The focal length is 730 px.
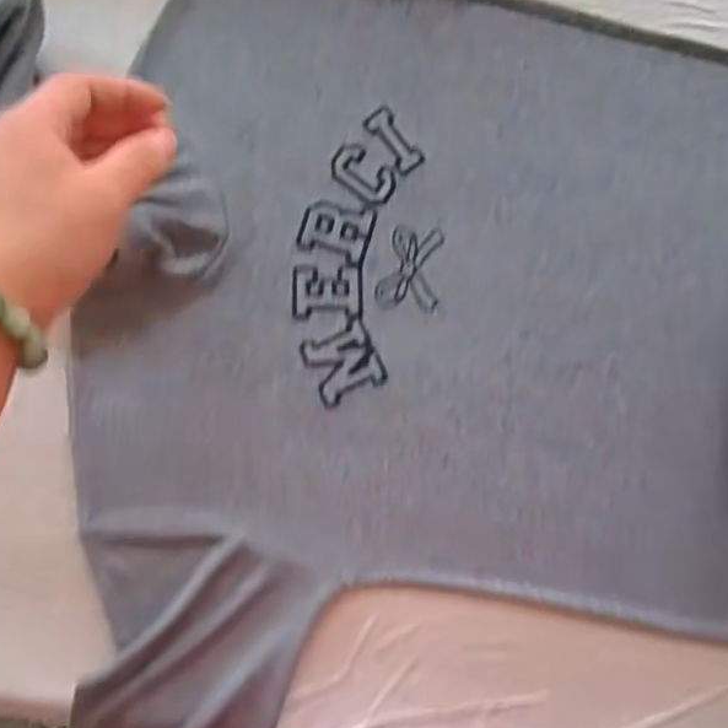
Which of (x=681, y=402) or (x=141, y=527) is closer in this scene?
(x=141, y=527)

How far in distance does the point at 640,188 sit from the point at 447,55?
0.178 metres

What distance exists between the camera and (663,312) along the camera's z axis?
55.1 centimetres

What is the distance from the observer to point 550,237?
549 mm

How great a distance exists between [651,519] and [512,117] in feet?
1.045

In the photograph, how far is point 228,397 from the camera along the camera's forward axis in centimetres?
51.3

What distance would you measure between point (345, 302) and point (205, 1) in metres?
0.238

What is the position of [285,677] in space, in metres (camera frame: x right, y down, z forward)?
(-0.054, 0.215, 0.494)

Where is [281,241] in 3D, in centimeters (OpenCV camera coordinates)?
(-5.9, -8.8, 52.2)

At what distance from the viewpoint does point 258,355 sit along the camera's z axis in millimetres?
517

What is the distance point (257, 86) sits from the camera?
0.529m

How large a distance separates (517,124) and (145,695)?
0.487 metres

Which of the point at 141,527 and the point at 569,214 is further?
the point at 569,214

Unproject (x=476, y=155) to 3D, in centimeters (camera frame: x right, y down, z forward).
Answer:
(8.3, -15.5, 54.5)

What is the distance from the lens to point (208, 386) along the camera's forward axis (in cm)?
51.2

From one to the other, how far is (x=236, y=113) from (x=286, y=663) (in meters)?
0.389

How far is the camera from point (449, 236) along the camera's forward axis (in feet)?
1.761

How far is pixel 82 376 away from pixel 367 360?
198 mm

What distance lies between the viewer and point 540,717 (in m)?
0.524

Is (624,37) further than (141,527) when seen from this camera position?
Yes

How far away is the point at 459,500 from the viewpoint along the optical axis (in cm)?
52.5
